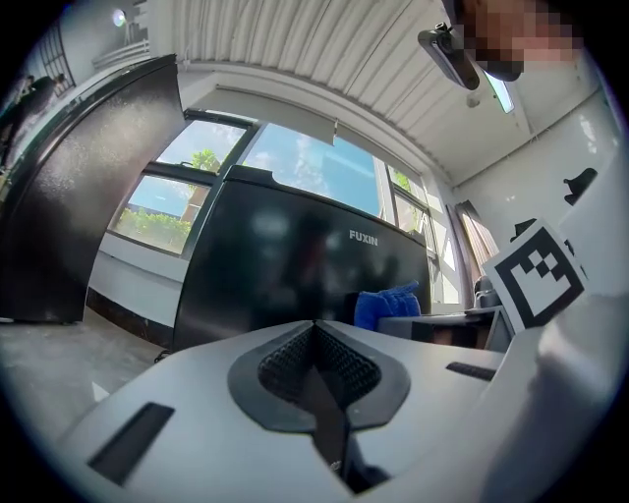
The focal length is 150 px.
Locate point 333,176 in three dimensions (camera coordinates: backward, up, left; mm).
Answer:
(-1506, 782, -224)

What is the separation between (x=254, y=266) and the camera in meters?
0.152

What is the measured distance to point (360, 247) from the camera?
20.5 centimetres

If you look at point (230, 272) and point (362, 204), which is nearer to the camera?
point (230, 272)

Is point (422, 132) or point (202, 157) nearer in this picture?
point (202, 157)

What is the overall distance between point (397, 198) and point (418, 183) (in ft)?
2.225

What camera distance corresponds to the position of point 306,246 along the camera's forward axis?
0.584 ft

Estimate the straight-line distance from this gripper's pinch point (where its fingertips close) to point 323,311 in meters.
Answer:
0.056

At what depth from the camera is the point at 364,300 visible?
0.167 metres

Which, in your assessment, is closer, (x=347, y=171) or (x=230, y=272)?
(x=230, y=272)

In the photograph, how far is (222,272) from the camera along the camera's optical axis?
14.0cm

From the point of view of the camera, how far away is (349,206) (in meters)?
0.218

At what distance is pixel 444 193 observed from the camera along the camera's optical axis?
200.2 centimetres

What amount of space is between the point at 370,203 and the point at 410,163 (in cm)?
148.6

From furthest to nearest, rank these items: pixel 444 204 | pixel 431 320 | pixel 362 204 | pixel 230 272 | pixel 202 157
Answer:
pixel 444 204 → pixel 362 204 → pixel 202 157 → pixel 230 272 → pixel 431 320

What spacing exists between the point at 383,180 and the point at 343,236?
80.07 inches

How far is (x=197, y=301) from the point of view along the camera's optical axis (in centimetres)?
12.3

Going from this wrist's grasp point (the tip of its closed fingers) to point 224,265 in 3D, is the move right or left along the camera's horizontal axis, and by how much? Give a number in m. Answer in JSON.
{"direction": "left", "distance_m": 0.101}

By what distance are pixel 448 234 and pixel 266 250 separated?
2481 mm

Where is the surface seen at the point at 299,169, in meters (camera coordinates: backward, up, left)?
(-1.349, 0.774, 0.135)

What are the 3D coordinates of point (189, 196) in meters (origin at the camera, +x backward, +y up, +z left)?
(-0.899, 0.390, 0.938)

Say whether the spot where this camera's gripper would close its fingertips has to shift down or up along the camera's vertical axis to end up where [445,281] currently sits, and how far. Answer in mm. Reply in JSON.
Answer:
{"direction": "down", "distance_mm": 393}

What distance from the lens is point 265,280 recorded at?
0.499ft

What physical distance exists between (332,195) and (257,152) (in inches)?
33.01

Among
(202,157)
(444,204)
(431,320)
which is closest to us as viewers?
(431,320)

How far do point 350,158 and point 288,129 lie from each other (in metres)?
0.854

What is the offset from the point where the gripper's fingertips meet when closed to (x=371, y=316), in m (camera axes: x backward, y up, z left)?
(-0.052, -0.029, -0.063)
